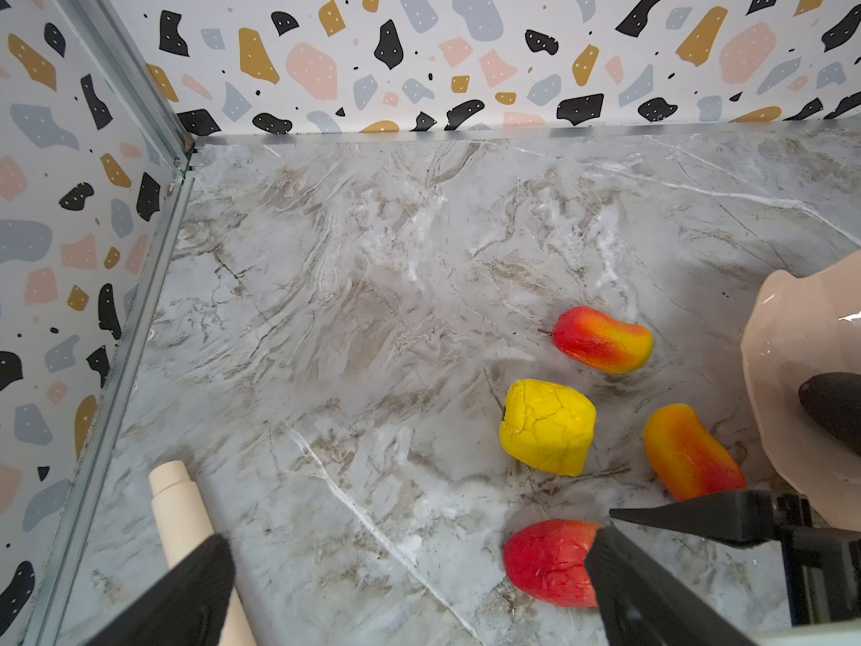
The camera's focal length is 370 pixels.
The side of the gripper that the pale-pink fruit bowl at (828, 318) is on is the right.
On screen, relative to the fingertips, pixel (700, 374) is higher.
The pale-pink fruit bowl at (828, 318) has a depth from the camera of 32 centimeters.
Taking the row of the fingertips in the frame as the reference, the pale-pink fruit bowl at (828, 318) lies above it.
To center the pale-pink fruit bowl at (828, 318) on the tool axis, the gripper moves 37 centimeters to the right and 4 centimeters down.
